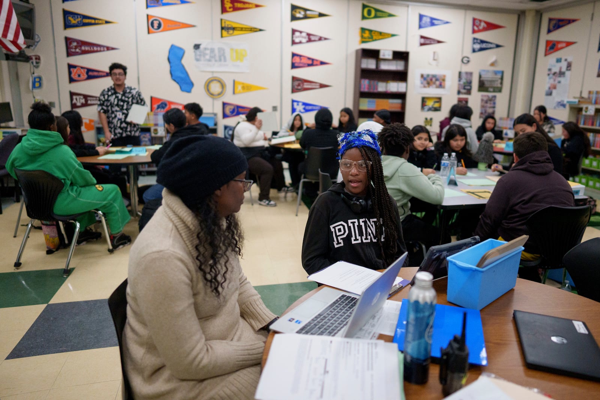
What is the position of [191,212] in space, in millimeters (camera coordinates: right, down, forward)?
(-295, 34, 1119)

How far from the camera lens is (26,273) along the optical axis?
321 centimetres

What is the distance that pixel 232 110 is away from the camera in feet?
24.0

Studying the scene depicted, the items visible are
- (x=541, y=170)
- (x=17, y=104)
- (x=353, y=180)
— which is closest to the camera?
(x=353, y=180)

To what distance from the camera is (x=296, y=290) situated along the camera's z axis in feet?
9.88

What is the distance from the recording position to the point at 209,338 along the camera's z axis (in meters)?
1.18

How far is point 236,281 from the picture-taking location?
1316mm

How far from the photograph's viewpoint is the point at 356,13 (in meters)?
7.56

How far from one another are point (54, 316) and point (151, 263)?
6.79 ft

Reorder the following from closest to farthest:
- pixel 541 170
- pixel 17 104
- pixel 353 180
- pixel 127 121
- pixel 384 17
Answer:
pixel 353 180 → pixel 541 170 → pixel 127 121 → pixel 17 104 → pixel 384 17

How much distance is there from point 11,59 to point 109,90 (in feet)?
6.04

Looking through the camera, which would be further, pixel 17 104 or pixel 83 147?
pixel 17 104

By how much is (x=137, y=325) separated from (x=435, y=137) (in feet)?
26.2

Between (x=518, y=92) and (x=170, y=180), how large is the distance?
9.09m

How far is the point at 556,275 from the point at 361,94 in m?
5.45

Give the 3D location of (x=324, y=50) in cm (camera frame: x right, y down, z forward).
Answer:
(46, -277, 757)

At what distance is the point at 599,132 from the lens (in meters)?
6.21

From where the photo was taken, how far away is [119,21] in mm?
6582

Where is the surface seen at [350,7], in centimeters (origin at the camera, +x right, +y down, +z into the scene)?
(92, -352, 751)

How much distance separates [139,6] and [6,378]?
6197 millimetres

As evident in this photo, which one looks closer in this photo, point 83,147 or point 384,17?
point 83,147

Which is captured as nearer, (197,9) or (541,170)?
(541,170)

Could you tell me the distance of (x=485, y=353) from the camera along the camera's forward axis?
40.8 inches
